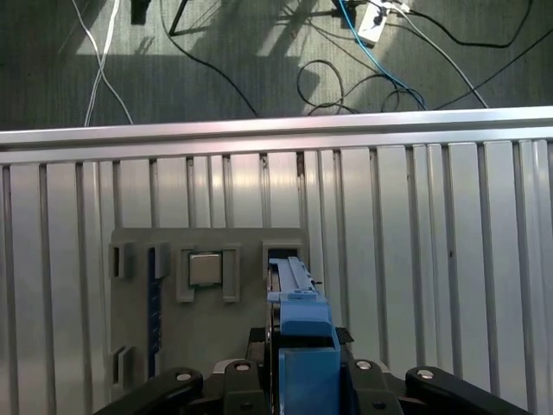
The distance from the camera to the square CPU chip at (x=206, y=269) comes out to 35.0 cm.
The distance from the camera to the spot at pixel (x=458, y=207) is 37.4 cm.
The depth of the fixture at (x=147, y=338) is 33.7 cm.
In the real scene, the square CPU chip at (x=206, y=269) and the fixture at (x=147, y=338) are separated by 8.9 cm, point to point.
